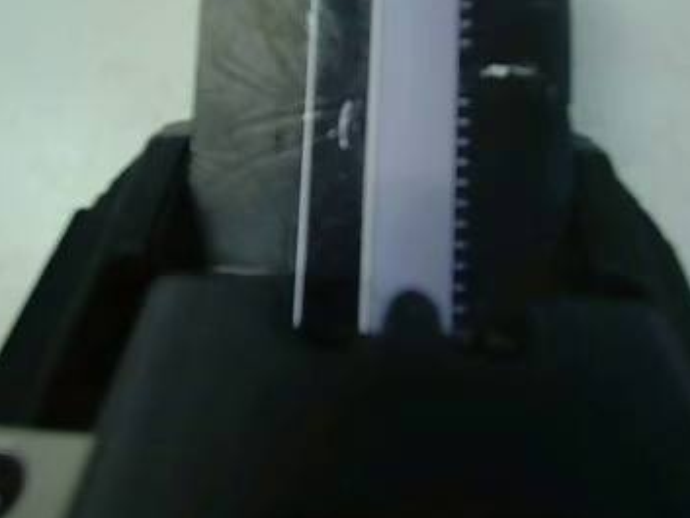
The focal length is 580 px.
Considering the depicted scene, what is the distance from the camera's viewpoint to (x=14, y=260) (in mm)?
105

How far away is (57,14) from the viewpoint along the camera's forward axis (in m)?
0.110

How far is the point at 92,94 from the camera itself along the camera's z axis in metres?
0.109

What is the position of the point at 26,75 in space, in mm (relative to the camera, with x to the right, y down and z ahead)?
(-60, -35, 108)

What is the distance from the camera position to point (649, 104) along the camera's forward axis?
118 mm

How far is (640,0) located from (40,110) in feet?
0.417

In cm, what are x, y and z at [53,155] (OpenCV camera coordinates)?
(-5.3, -1.9, 10.7)

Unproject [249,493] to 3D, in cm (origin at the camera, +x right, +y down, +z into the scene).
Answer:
(-0.7, 1.7, 4.6)

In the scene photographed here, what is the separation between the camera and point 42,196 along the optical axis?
106 mm

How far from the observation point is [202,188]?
86 mm

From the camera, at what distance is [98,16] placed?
11.1cm

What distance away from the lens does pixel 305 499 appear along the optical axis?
0.045 m

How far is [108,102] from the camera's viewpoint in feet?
0.357
